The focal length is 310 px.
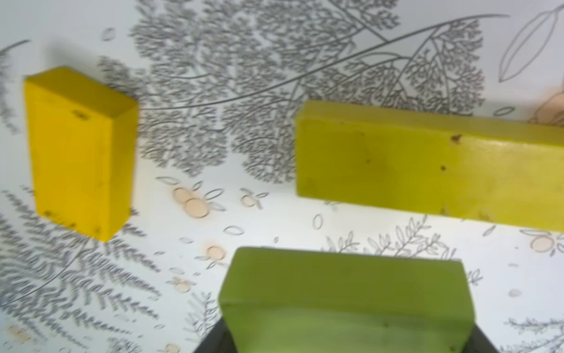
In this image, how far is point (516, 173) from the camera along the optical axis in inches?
3.11

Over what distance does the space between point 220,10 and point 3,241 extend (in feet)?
0.551

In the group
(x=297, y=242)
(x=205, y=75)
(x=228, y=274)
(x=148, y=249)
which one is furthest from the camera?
(x=148, y=249)

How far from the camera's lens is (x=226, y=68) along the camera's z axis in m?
0.104

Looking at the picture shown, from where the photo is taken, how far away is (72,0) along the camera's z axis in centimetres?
10.7

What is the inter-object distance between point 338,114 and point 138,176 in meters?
0.091

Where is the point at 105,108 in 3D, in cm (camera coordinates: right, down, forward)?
(-5.6, -2.1, 11.3)

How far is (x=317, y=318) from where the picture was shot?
0.075m

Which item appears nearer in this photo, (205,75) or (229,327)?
(229,327)

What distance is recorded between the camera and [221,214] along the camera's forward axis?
0.140 m

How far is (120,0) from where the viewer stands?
4.04 inches

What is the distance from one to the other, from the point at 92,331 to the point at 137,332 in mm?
30

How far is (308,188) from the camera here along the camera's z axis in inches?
4.03

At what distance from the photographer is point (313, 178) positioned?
0.327 feet

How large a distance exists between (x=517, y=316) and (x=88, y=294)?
21.5 centimetres

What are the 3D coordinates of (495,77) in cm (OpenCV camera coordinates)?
(6.3, -2.7, 8.0)

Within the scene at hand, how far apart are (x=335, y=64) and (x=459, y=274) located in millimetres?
64

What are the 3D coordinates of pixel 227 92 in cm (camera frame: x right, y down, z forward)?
(-1.7, -2.7, 10.9)

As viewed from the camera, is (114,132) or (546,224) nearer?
(546,224)

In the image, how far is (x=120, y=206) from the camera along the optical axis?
142mm

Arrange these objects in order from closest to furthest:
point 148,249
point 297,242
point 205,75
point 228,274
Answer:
point 228,274 → point 205,75 → point 297,242 → point 148,249

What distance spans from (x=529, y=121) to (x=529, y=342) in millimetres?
105
